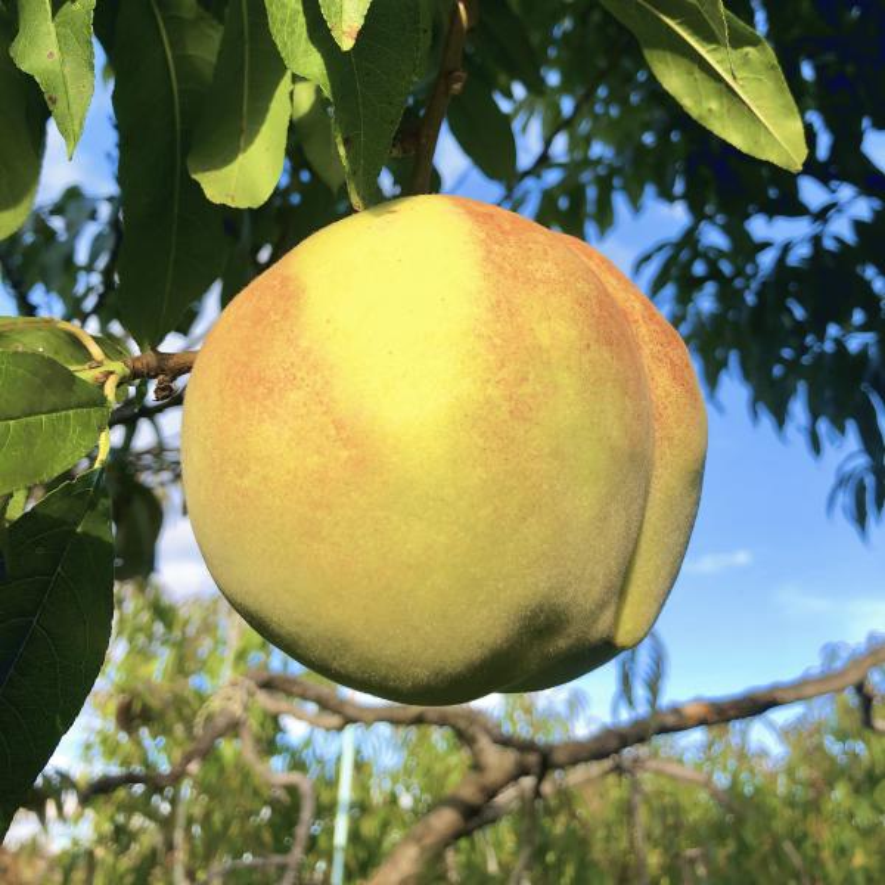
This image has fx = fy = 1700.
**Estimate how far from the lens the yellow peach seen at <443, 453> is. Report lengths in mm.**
244 mm

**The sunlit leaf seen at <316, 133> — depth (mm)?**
330 mm

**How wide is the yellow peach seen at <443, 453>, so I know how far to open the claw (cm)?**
7.8 cm

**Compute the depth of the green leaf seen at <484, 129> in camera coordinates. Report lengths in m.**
0.380 m

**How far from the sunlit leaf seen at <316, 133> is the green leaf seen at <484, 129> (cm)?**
6.1 cm

